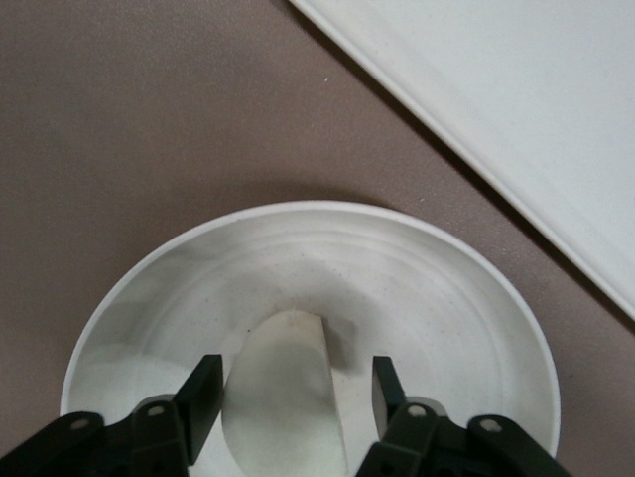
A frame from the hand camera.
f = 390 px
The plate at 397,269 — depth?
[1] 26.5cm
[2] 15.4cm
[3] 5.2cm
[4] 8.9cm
2
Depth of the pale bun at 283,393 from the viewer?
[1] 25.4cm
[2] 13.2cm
2
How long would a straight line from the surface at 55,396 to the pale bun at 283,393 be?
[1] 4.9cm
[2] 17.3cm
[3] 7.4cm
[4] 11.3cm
4
